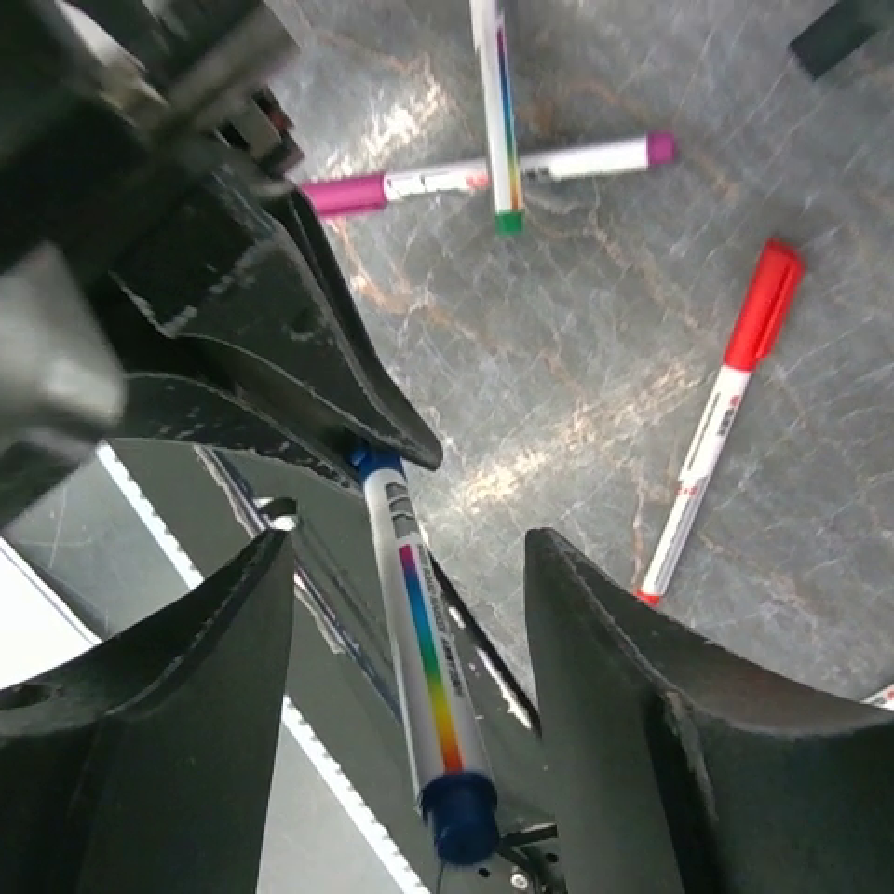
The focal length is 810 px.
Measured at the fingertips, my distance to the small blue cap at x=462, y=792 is 5.3 cm.
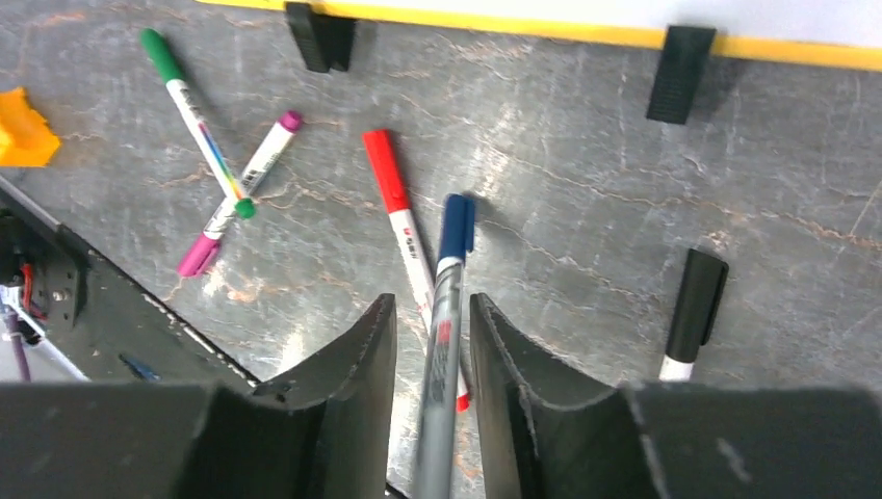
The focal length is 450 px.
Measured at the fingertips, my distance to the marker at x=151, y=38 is 25.8 cm.
